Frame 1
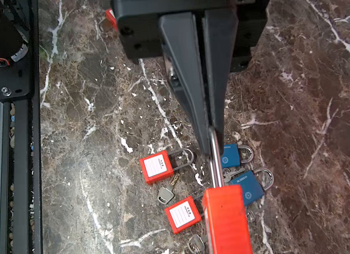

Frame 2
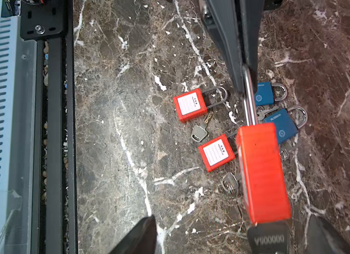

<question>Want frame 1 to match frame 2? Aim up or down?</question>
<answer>down</answer>
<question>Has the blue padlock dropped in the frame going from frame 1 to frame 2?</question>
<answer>no</answer>
